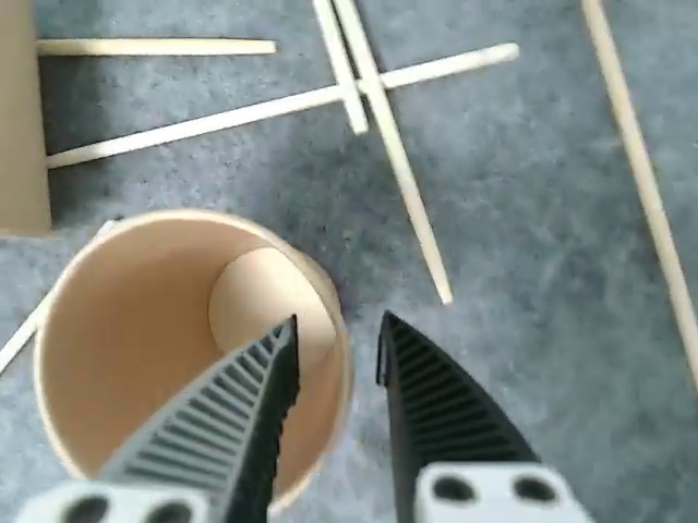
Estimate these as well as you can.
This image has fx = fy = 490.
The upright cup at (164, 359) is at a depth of 162 mm.
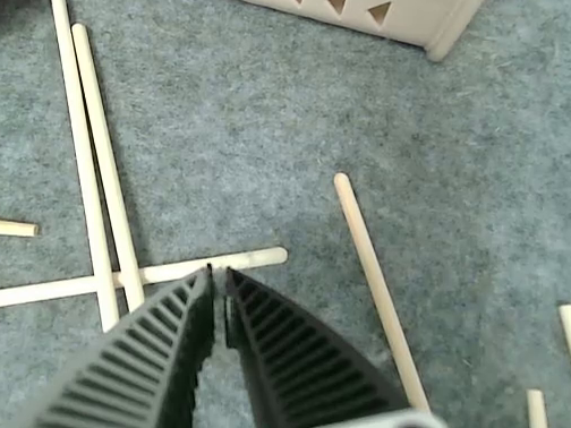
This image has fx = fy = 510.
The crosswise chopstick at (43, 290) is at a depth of 173 mm.
